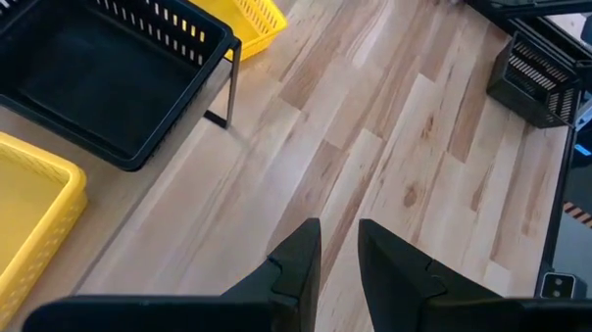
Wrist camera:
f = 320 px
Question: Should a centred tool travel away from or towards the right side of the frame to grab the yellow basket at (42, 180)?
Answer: away from

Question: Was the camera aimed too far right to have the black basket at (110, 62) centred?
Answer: yes

